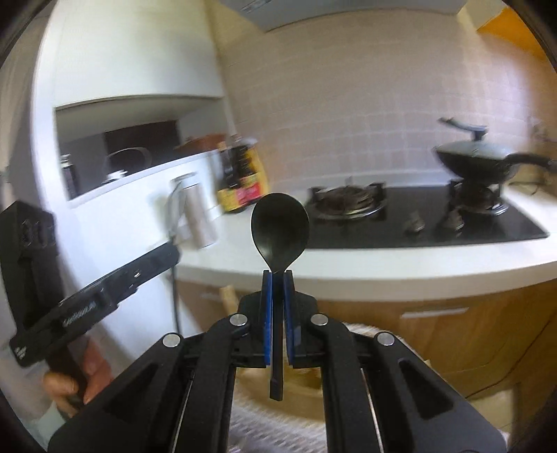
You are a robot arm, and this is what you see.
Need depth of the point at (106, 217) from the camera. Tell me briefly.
16.1 inches or so.

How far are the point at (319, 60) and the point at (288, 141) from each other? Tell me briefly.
About 14.9 inches.

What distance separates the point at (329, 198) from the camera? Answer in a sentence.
The point at (329, 198) sits about 23.4 inches away.

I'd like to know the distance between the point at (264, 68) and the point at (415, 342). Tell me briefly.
roughly 41.8 inches

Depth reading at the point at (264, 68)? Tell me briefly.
About 28.7 inches from the camera.

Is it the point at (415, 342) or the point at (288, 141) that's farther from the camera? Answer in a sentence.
The point at (288, 141), it's more distant.

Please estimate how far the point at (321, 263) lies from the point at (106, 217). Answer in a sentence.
They're about 20.2 inches apart.

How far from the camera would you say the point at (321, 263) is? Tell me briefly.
Depth: 14.8 inches.

